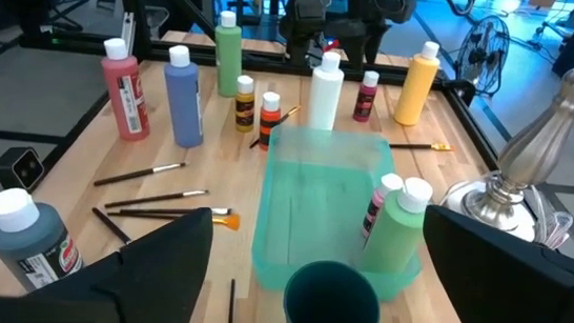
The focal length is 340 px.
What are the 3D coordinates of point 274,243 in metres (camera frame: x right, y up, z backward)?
(-0.016, -0.109, -0.450)

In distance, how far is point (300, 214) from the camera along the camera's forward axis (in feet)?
1.620

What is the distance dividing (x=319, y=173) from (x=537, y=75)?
360.7 cm

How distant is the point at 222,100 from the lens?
0.707 m

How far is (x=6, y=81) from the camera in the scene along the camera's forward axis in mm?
2277

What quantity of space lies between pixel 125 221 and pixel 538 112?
123.73 inches

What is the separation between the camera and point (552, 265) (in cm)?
6.5

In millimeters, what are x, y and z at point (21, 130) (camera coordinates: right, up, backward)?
(-1478, 169, -1908)

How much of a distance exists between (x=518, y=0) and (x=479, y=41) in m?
2.800

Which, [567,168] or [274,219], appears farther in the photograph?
[567,168]

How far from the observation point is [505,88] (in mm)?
2894

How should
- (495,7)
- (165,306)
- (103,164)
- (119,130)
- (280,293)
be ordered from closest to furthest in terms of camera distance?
(165,306) < (280,293) < (103,164) < (119,130) < (495,7)

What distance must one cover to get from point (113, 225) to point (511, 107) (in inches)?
118.61

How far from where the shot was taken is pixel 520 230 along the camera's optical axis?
0.454m

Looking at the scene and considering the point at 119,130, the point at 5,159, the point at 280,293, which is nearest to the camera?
the point at 280,293

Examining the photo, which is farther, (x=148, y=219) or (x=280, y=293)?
(x=148, y=219)

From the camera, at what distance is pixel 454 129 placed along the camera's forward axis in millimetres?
702

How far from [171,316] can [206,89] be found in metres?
0.694

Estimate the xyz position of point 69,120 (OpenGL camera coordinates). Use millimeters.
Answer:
(-1274, 240, -2010)

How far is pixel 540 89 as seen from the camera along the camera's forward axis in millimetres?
2937

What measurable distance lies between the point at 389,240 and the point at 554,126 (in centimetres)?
23.5

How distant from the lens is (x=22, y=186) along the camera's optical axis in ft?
1.491

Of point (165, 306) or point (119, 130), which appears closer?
point (165, 306)
